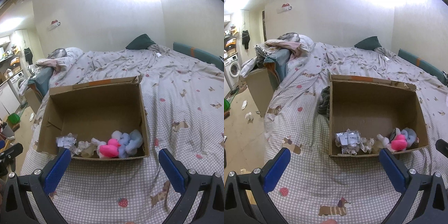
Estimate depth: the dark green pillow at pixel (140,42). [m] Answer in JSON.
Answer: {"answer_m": 1.250}
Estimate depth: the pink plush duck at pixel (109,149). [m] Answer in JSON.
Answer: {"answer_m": 0.233}
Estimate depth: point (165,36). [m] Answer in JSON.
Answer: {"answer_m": 1.267}
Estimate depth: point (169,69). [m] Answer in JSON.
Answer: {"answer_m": 0.707}
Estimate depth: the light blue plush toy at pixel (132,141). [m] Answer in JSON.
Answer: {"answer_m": 0.247}
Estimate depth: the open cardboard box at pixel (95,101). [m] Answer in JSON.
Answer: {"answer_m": 0.344}
